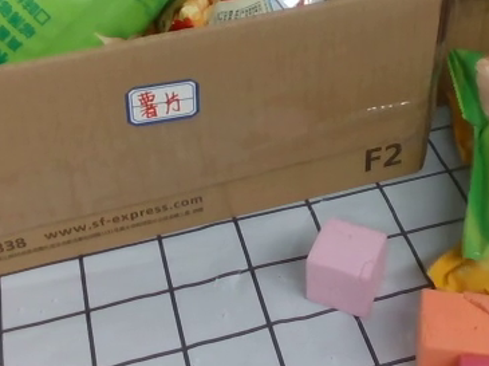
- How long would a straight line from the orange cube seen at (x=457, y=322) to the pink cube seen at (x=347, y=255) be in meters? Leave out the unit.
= 0.067
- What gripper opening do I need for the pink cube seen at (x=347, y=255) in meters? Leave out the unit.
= 0.041
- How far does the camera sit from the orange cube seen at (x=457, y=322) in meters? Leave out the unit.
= 0.405
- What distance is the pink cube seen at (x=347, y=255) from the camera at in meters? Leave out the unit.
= 0.439
